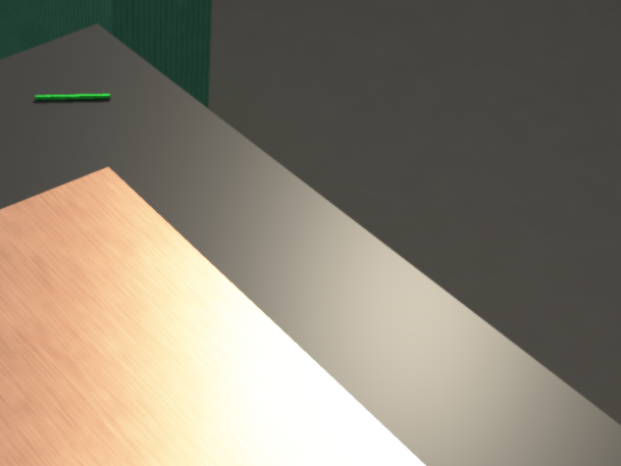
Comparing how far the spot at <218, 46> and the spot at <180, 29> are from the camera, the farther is the spot at <218, 46>.
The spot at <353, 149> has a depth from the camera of 2.37 m.
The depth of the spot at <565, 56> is 2.62 m.
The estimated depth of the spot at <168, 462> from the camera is 0.72 m.
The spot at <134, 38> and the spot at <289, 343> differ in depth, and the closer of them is the spot at <289, 343>.
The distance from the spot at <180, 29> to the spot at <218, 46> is 0.68 m.
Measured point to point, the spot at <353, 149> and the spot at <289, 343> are 1.60 m apart.
